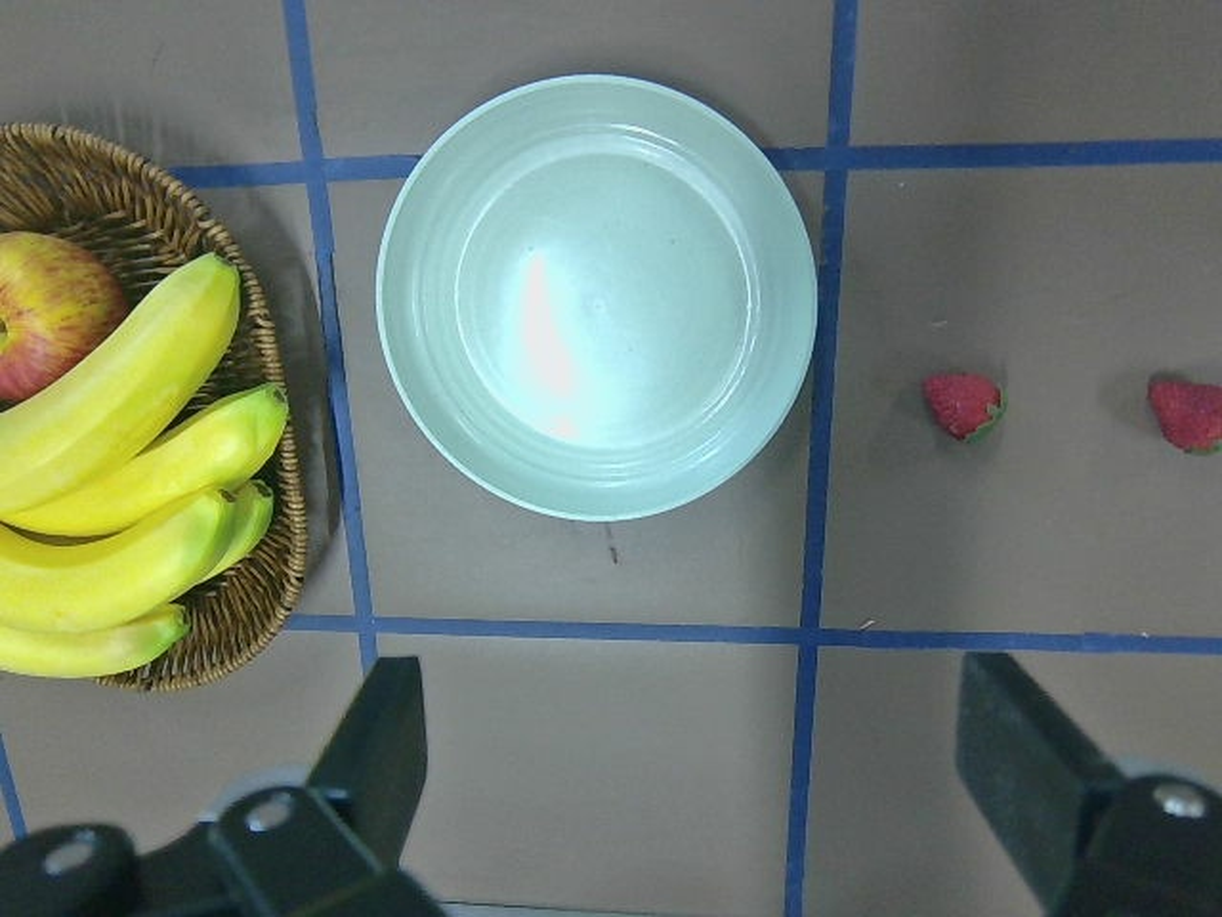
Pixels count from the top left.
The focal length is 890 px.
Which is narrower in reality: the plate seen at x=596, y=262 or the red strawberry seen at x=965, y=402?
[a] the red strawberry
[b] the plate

a

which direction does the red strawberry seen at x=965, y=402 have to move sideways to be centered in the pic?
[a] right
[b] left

b

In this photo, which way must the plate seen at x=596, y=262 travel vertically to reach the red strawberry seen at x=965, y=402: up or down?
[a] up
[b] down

b

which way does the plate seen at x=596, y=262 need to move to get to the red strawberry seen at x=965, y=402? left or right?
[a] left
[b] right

b

